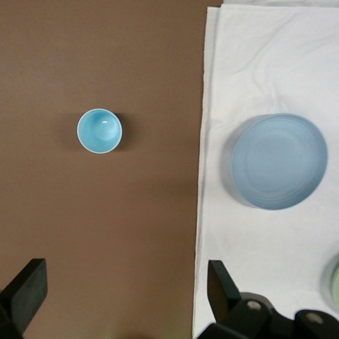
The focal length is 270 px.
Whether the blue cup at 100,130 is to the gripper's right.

No

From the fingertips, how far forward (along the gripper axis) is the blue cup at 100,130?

Only counting the approach direction, the blue cup at 100,130 is forward of the fingertip plane by 15.3 inches.

